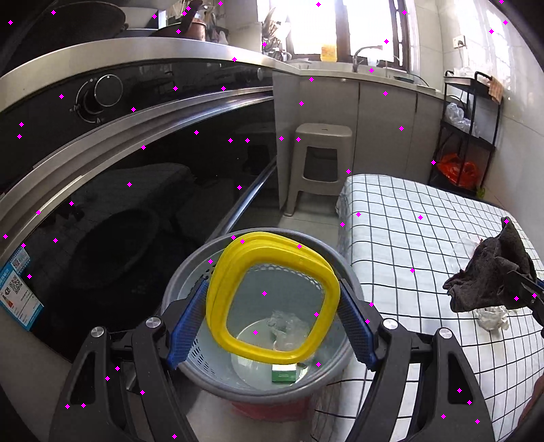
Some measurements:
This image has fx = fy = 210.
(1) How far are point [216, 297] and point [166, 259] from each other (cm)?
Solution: 30.4 centimetres
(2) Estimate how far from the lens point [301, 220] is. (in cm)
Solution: 111.1 centimetres
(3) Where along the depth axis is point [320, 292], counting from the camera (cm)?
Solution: 34.7 centimetres
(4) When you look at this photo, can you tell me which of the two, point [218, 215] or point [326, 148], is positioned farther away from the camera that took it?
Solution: point [326, 148]
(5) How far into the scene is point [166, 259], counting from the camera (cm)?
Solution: 34.2 centimetres
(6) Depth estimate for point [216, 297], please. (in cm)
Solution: 9.0 centimetres
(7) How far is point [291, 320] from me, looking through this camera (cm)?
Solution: 42.0 centimetres
